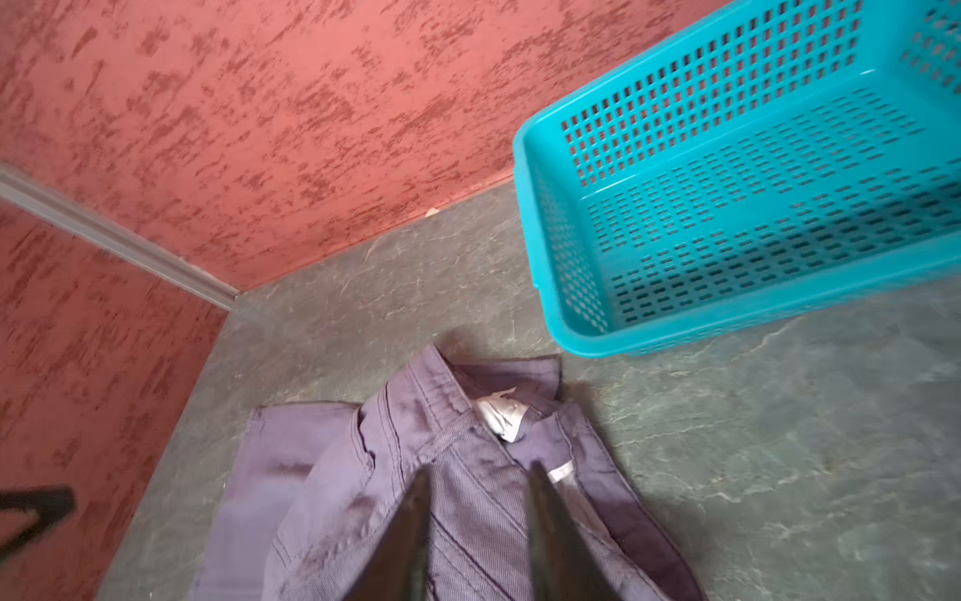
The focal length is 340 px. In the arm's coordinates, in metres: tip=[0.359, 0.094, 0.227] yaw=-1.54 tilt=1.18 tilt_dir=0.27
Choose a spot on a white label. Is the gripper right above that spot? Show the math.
White label: pixel (502, 416)
Where the gripper would land: (619, 538)
Error right in the image ~ -0.064 m
Error up in the image ~ 0.075 m
Image right, in the arm's axes = (cos(yaw), sin(yaw)) = (cos(-1.54), sin(-1.54)) = (0.031, -1.000)
Image up, in the arm's axes = (-sin(yaw), cos(yaw)) = (1.000, 0.031)
Move = error right * image right + error up * image up = -0.064 * (0.031, -1.000) + 0.075 * (1.000, 0.031) = (0.073, 0.066) m
New position = tip + move = (0.359, 0.094) + (0.073, 0.066) = (0.432, 0.160) m
Distance to move = sqrt(0.073**2 + 0.066**2) = 0.098 m
Lined up (within 0.02 m)? 0.098 >= 0.02, so no
